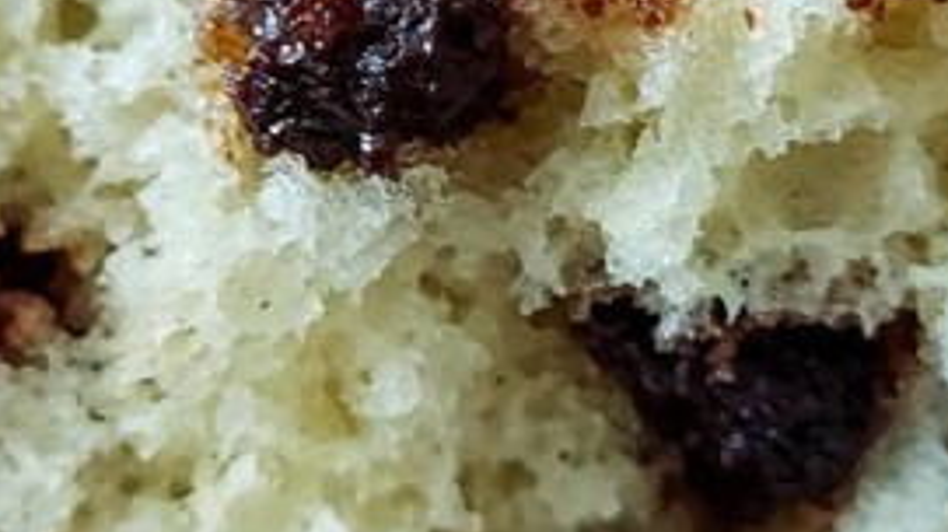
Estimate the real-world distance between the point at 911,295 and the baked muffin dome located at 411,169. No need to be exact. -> 2 centimetres
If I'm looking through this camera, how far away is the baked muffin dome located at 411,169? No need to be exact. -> 15 centimetres
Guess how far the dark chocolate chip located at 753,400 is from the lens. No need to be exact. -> 15 centimetres
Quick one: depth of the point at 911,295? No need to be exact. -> 15 centimetres
